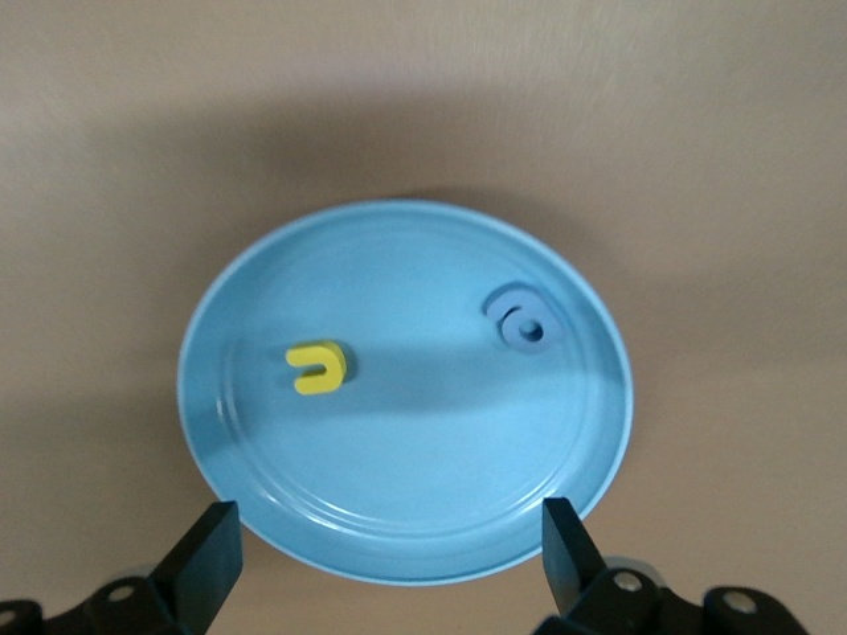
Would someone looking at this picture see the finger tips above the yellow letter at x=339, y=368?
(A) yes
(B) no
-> B
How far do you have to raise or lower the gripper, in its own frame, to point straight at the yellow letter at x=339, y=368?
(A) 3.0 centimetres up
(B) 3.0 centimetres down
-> A
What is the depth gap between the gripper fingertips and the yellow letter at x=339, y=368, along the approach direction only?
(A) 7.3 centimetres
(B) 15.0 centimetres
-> A
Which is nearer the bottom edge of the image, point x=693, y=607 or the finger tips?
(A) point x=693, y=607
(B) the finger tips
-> A
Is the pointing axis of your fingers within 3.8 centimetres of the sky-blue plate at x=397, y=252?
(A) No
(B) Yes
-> A
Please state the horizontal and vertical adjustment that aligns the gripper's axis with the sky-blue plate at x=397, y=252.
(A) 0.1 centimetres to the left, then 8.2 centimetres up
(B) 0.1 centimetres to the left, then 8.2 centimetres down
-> A
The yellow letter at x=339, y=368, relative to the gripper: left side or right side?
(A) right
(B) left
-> B
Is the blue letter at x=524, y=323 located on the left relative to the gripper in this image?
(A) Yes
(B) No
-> B
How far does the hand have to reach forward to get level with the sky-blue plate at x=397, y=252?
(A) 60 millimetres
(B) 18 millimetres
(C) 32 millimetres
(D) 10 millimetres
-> A
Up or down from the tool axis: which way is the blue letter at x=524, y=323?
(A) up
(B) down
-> A
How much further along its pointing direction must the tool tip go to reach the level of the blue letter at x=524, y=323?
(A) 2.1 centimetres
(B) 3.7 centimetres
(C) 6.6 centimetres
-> C
